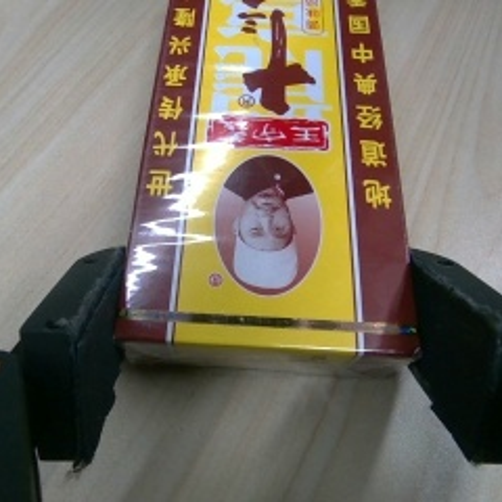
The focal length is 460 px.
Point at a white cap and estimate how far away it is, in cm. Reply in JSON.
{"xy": [266, 268], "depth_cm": 8.2}
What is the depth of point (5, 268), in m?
0.121
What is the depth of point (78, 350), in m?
0.065
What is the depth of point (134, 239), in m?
0.084
